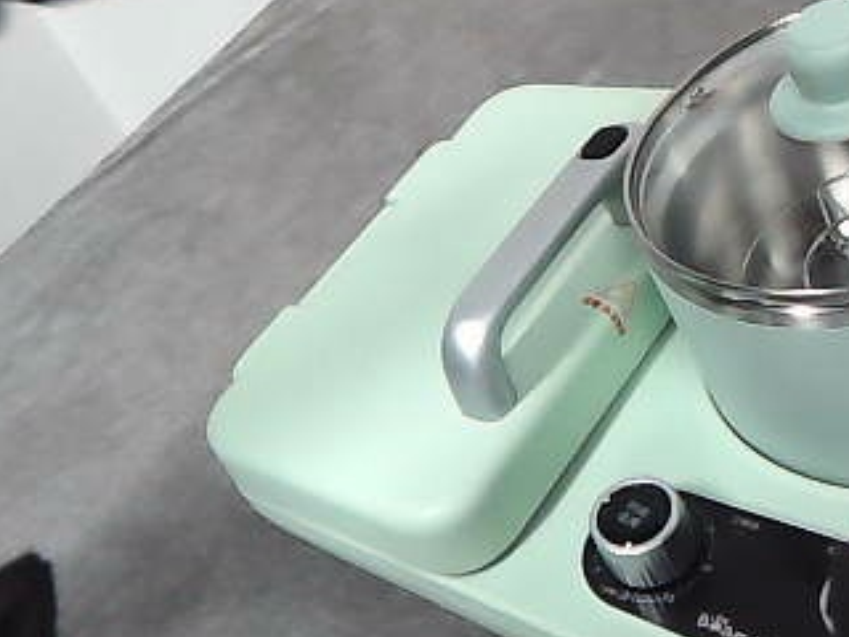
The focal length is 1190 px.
Q1. How deep is the knob located at (646, 532) relative to the fingertips, in the gripper's pointing direction? No need to be exact.
A1. 241 millimeters.

Q2. How big is the sideways gap from the hand to the knob located at (646, 532), and which way? No need to be exact.
A2. 68 millimeters to the right.

